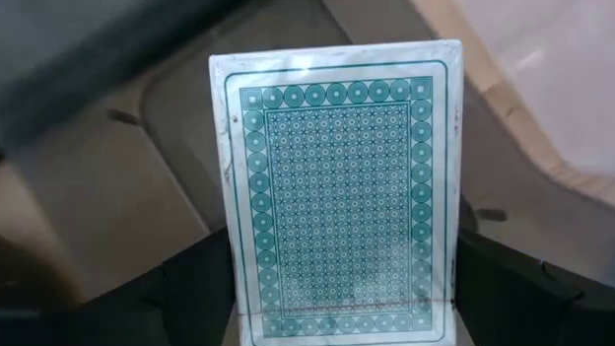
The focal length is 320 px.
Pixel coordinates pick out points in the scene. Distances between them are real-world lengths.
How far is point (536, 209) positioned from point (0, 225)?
274 mm

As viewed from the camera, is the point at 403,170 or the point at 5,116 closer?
the point at 403,170

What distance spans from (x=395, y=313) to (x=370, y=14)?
0.14 meters

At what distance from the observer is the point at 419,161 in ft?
0.29

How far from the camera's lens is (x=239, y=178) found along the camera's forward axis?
0.09 m

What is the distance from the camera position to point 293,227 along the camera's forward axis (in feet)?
0.31

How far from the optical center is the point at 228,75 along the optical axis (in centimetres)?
8.7

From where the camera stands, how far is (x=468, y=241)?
0.09 metres

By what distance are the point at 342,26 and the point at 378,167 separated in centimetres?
10.0

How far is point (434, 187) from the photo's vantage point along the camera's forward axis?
0.298ft

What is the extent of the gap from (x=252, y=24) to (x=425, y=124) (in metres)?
0.11

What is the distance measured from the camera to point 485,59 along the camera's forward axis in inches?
6.24

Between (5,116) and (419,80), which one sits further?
(5,116)

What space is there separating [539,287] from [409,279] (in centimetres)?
3.7

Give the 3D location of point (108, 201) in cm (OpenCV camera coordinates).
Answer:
(-10.2, 1.5, 16.3)

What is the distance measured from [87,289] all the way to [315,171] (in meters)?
0.15

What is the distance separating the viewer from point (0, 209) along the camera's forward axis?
167 millimetres

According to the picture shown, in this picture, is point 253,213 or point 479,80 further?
point 479,80

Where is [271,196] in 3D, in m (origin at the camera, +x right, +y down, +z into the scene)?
(-0.010, 0.007, 0.092)

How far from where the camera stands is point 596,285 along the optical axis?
0.06 m

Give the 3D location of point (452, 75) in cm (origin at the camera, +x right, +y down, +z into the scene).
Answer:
(3.9, -2.6, 8.6)
